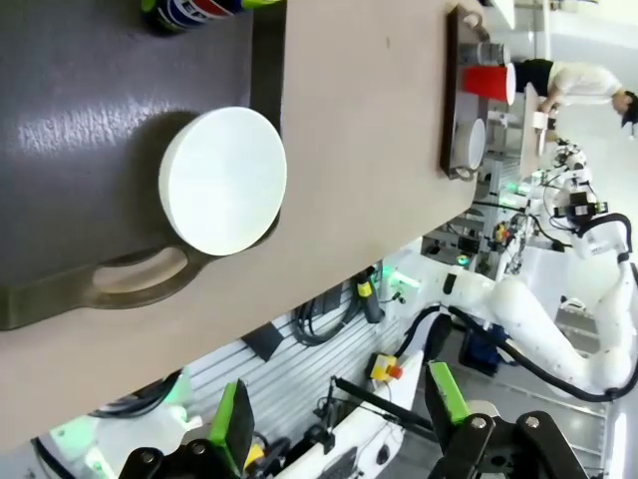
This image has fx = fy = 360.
Question: How far off is pixel (42,425) from whoever took this picture, in cm?
Answer: about 22.0 centimetres

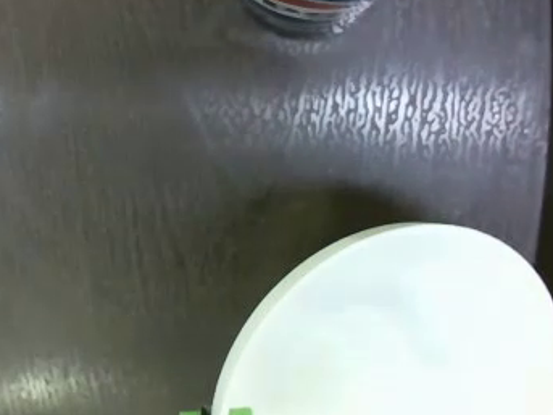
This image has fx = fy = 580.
Question: How far off is the bowl seen at (392,375) from whoever took this picture, in cm?
Answer: about 16.0 centimetres

